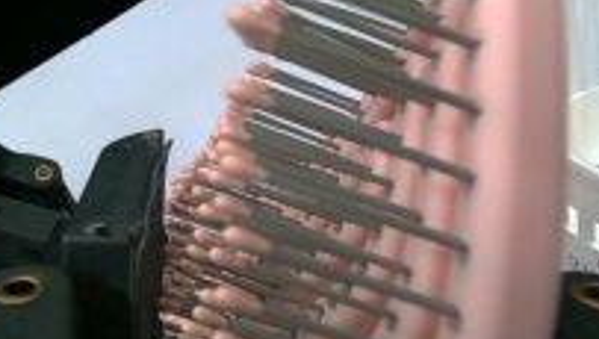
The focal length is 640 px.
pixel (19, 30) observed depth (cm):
95.9
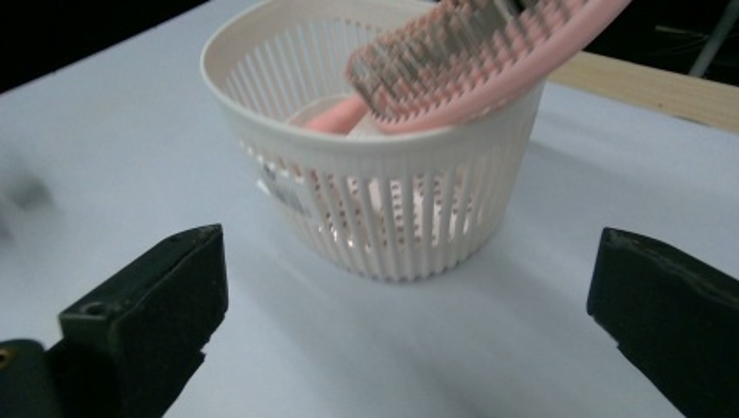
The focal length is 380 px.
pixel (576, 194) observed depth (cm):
22.3
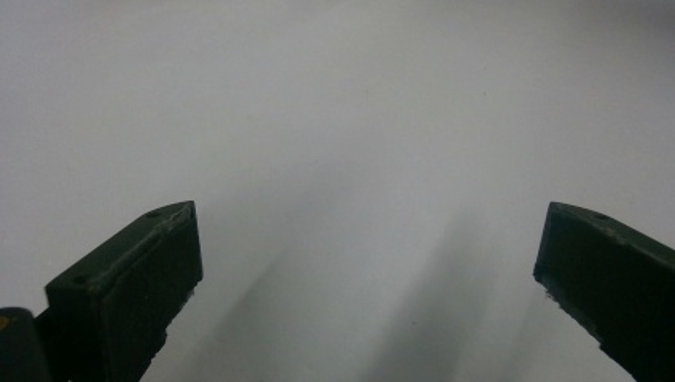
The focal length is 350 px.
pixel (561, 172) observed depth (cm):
15.9
